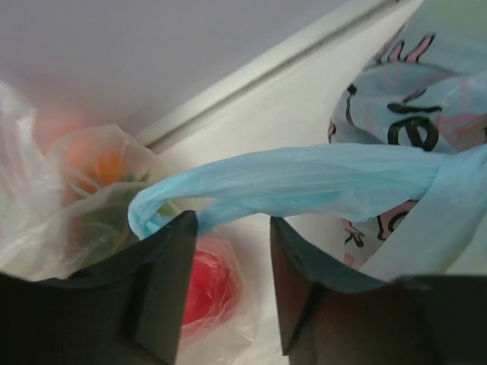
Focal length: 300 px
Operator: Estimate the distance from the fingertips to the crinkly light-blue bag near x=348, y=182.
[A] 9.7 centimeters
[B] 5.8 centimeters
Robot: [B] 5.8 centimeters
